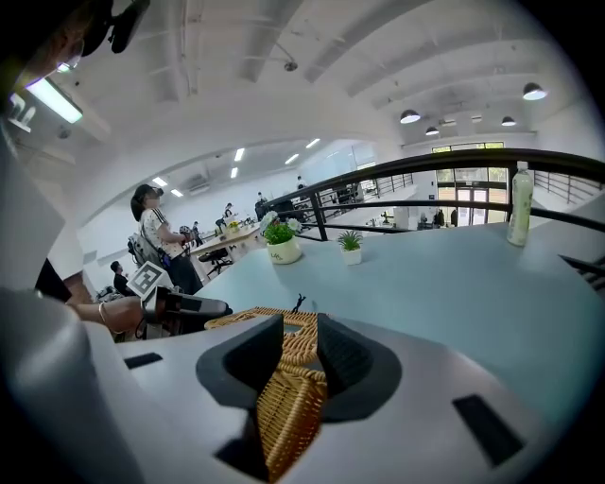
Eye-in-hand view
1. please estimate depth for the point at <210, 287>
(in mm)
510
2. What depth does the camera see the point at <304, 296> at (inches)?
12.5
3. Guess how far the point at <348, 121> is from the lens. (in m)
3.128
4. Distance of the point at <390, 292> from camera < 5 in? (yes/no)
no
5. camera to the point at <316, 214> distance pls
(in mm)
1400
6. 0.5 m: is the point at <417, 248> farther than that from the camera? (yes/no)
no
